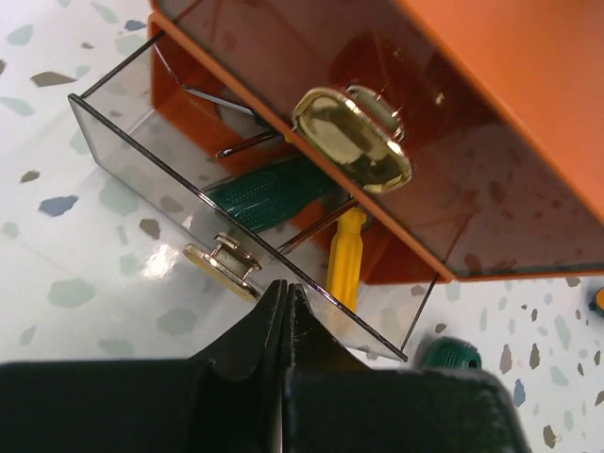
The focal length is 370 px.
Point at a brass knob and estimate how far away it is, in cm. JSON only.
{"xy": [351, 140], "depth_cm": 10.6}
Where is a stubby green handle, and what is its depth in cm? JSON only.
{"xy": [451, 356], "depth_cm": 21.5}
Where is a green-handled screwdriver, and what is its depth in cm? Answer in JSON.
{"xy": [274, 193], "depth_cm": 18.9}
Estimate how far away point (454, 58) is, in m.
0.083
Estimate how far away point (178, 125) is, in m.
0.201
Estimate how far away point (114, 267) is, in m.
0.180
